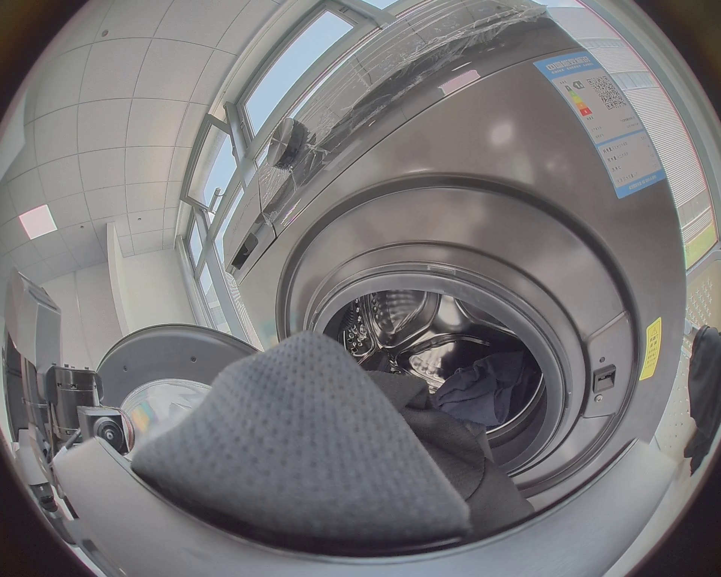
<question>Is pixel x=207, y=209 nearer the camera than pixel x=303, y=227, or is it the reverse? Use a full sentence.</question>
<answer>Of pixel x=207, y=209 and pixel x=303, y=227, the one in front from the camera's view is pixel x=303, y=227.</answer>
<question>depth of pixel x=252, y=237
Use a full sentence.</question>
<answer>The scene depth at pixel x=252, y=237 is 0.264 m.</answer>
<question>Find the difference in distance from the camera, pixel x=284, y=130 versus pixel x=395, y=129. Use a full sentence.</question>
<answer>The front-to-back separation from pixel x=395, y=129 back to pixel x=284, y=130 is 0.045 m.</answer>
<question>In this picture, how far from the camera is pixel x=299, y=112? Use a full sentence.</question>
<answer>The distance between the camera and pixel x=299, y=112 comes out to 0.171 m.</answer>
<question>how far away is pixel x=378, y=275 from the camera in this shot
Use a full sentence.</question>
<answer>Looking through the camera, pixel x=378, y=275 is about 0.176 m away.</answer>
